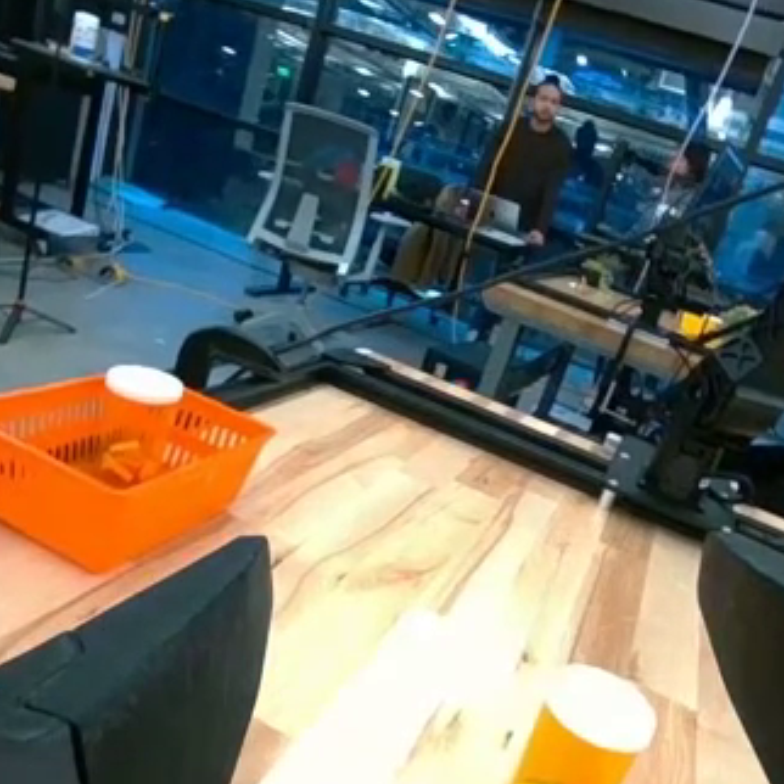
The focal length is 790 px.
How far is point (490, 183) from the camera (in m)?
3.298
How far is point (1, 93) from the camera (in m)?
3.247
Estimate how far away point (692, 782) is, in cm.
39.3
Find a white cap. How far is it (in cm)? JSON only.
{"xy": [137, 381], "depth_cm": 47.4}
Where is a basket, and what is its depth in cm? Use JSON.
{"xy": [105, 519], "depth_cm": 37.9}
